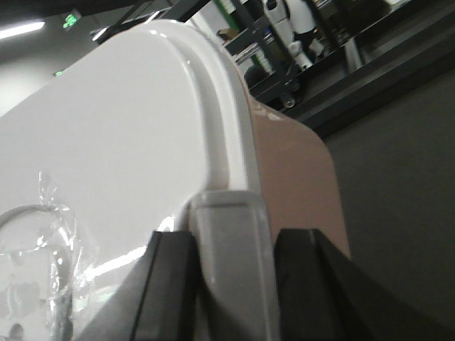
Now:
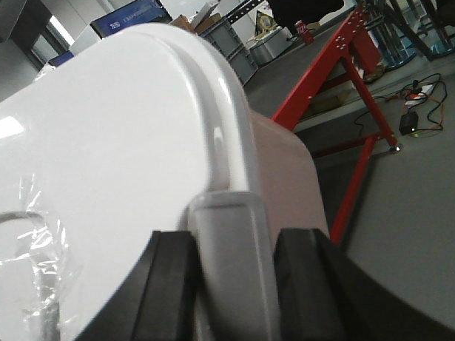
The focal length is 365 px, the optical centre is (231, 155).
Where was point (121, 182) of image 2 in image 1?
[138, 177]
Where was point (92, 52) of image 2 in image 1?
[108, 49]
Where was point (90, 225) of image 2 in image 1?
[108, 219]
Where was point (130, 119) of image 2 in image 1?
[147, 115]
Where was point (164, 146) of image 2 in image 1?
[181, 141]
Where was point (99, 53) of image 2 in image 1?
[115, 49]
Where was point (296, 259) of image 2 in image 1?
on the gripper
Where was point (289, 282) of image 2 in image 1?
on the gripper
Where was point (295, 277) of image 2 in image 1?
on the gripper
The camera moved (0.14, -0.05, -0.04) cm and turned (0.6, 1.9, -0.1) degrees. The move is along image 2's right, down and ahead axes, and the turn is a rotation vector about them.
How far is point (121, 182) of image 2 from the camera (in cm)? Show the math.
Match in image 1: (138, 177)
Lens distortion: small
With the camera's turn undone = (138, 177) rotated by (-0.6, -1.9, 0.1) degrees = (125, 181)
Disparity in x = 125 - 121 = 4 px, too small to triangulate
Depth ≈ 13.5 cm
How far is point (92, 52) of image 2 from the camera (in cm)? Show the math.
Match in image 1: (108, 49)
Lens distortion: small
With the camera's turn undone = (108, 49) rotated by (-0.6, -1.9, 0.1) degrees = (95, 52)
Disparity in x = 95 - 92 = 3 px, too small to triangulate
Depth ≈ 17.3 cm
